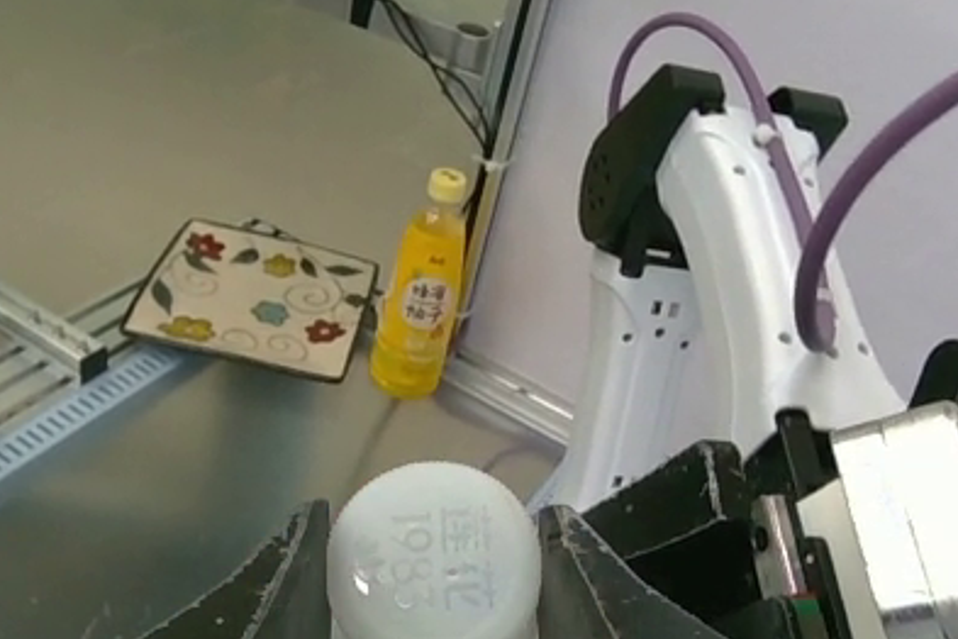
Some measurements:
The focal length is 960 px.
Query: Tell me whether the bottle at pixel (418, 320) needs to go down or up in the image to reach the white cap at pixel (432, 549).
Result: Down.
Query: At a 30 mm opening, is the bottle narrow enough for the gripper fingers? Return a boolean.
Result: False
Query: The white cap at pixel (432, 549) is fixed. To meet it, should the bottle go farther from the camera or closer to the camera? Reply with one of those two words.
Result: Closer.
